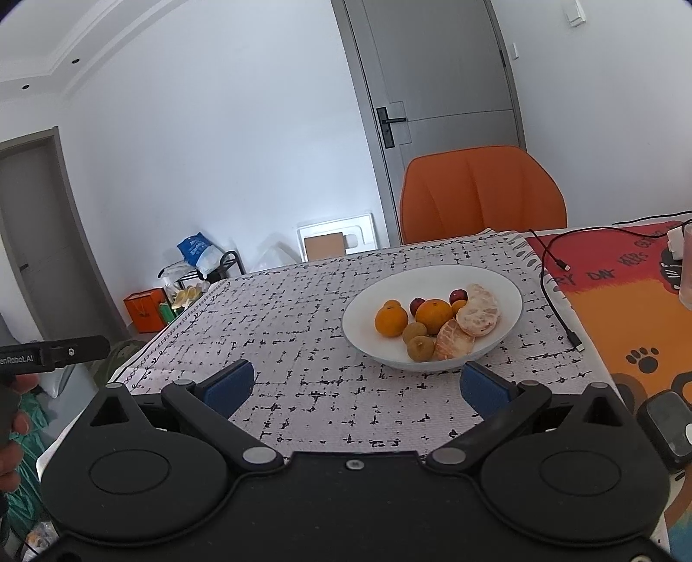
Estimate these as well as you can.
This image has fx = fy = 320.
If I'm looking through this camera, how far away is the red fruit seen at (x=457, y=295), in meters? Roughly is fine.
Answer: 0.37 m
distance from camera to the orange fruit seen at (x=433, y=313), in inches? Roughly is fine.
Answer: 13 in
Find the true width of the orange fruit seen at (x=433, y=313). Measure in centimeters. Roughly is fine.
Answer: 3 cm
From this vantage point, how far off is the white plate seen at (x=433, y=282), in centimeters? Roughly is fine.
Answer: 42 cm
